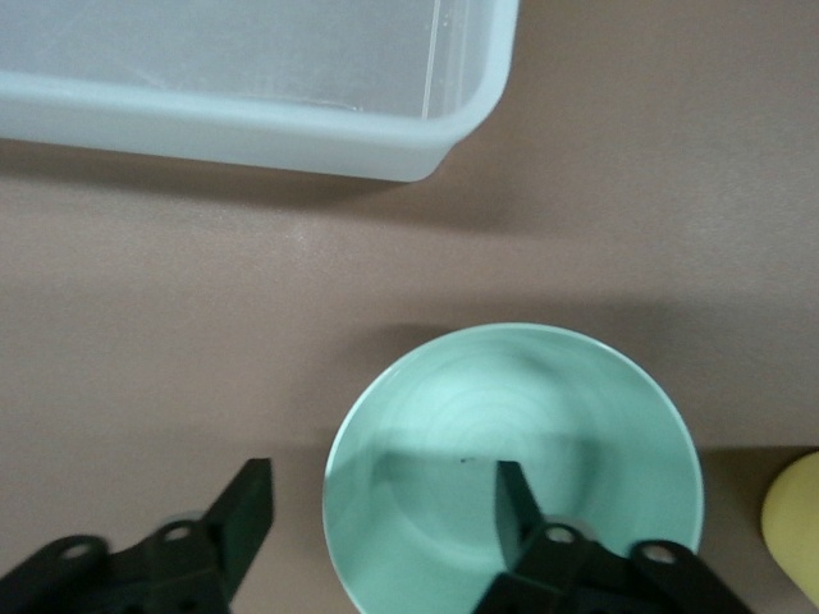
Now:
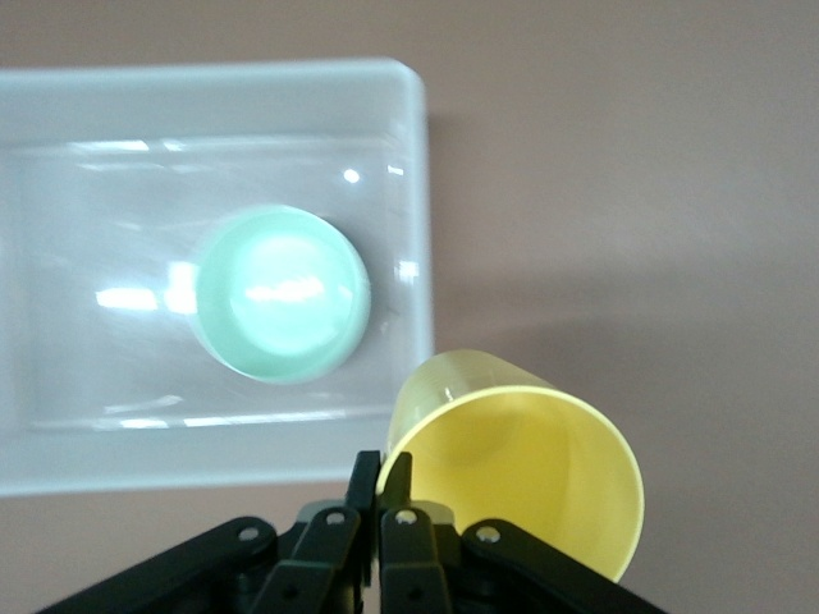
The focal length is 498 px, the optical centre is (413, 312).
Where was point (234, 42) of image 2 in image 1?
out of view
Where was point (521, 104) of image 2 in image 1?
out of view
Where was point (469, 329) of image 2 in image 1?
[587, 22]
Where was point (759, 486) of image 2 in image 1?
out of view
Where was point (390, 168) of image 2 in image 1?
out of view
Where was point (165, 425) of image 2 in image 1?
out of view
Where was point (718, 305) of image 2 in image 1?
out of view
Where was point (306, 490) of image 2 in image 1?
[210, 302]
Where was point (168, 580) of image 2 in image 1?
on the gripper
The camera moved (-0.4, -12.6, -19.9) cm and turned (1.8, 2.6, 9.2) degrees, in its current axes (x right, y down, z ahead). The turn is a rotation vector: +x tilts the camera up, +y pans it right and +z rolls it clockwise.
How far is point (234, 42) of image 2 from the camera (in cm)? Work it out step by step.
In image 1: out of view, so can't triangulate
Depth ≈ 37.1 cm
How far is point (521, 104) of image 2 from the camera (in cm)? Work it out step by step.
In image 1: out of view, so can't triangulate
Depth ≈ 38.3 cm
